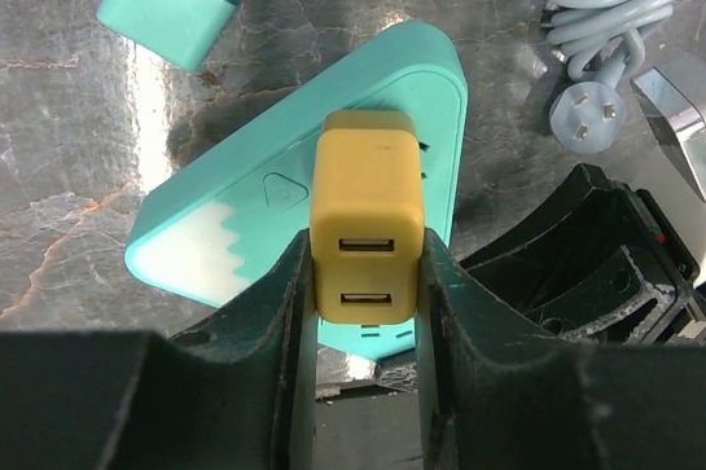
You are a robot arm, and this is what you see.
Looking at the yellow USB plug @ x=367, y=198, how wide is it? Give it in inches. 1.0 in.
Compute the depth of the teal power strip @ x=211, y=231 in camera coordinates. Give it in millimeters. 169 mm.
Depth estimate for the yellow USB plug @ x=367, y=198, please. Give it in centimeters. 11.9 cm.
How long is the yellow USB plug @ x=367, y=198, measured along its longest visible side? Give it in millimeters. 56 mm.
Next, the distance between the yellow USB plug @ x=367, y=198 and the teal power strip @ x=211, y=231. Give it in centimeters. 7.4 cm.
